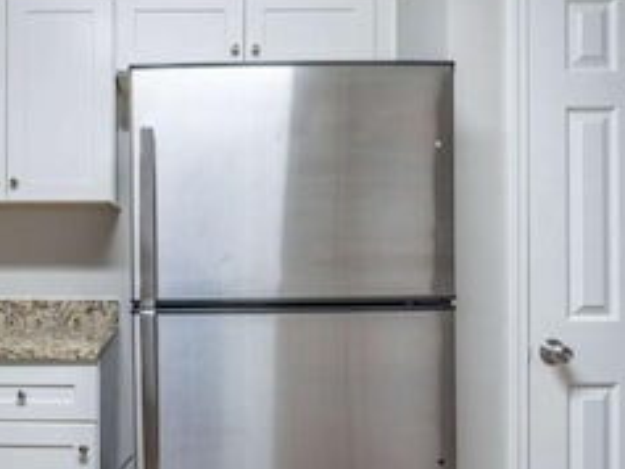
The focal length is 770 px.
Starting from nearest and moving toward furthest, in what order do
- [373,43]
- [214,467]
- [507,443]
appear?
1. [214,467]
2. [507,443]
3. [373,43]

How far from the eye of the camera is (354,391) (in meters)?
1.91

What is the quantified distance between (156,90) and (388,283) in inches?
29.1

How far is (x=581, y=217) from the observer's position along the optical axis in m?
2.30

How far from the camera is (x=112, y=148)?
257 cm

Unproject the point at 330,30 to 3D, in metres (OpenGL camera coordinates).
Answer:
(0.04, 0.68, -2.72)

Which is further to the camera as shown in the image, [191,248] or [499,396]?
[499,396]

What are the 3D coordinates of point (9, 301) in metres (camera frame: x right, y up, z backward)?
(-1.17, -0.26, -2.80)

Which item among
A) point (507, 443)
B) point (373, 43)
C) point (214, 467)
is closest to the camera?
point (214, 467)

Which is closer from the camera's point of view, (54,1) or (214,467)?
(214,467)

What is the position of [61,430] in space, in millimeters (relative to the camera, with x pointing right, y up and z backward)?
(-738, -578, -2133)

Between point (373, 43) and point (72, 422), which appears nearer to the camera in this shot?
point (72, 422)

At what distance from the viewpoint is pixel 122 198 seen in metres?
2.78

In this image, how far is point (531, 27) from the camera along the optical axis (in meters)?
2.32

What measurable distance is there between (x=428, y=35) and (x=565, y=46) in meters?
0.37

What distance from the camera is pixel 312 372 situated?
1891 mm

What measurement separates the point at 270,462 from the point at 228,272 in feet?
1.57

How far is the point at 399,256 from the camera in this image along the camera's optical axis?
1.96 m

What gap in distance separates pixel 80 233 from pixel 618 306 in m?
1.83

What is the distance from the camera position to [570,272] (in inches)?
89.9

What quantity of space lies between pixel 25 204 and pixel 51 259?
284 millimetres

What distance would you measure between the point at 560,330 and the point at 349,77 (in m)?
0.93

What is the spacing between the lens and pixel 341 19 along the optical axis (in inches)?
108
